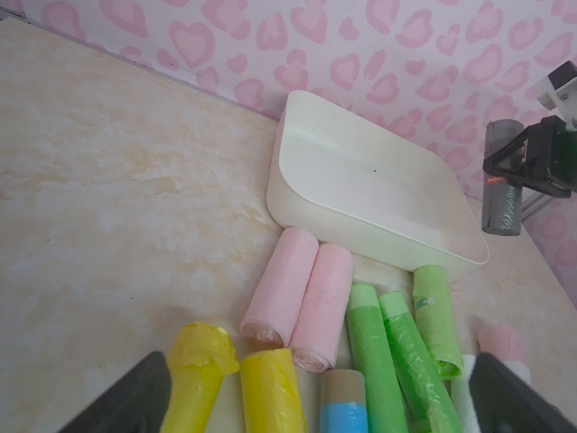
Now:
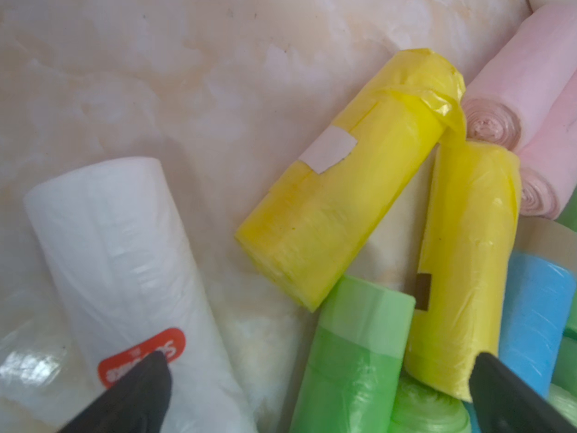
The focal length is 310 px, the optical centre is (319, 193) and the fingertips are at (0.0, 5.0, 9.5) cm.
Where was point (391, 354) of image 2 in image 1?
out of view
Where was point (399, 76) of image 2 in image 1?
[178, 351]
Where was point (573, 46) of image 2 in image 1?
[299, 255]
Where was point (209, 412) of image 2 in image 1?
out of view
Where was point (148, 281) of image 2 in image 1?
out of view
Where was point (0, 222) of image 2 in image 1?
out of view
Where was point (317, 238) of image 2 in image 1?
out of view
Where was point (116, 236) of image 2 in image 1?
out of view
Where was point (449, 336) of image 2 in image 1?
out of view
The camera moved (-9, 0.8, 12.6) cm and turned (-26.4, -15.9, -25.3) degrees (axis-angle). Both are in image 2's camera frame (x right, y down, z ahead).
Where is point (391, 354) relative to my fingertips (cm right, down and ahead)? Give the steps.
Same point in image 1: out of view, so can't triangulate
Depth ~ 13.8 cm
Right of the camera ~ 3.2 cm
Down from the camera ~ 6.7 cm
From the fingertips = (right, down, depth) - fingertips = (3.2, 6.7, 13.8) - (0.0, 5.0, 9.5) = (3.2, 1.7, 4.3) cm
Between the fingers? no
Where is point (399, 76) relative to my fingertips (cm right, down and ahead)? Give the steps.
Same point in image 1: (178, 351)
Lens distortion: small
With the camera's turn undone = (178, 351) rotated by (26.4, 15.9, 25.3) degrees = (262, 149)
Shift in x = 262 - 399 = -137 px
Pixels from centre = 262 - 319 = -57 px
Depth = (focal length * move right - pixels from centre * move ahead) / shift = (310 * (-9) - (-57) * 12.6) / (-137) = (-2790 - (-718.2)) / (-137) = -2071.8 / (-137) = 15.1 cm
Right of the camera ~ 3.9 cm
Down from the camera ~ -5.3 cm
From the fingertips = (right, down, depth) - fingertips = (3.9, -5.3, 15.1) - (0.0, 5.0, 9.5) = (3.9, -10.3, 5.6) cm
Between the fingers? no
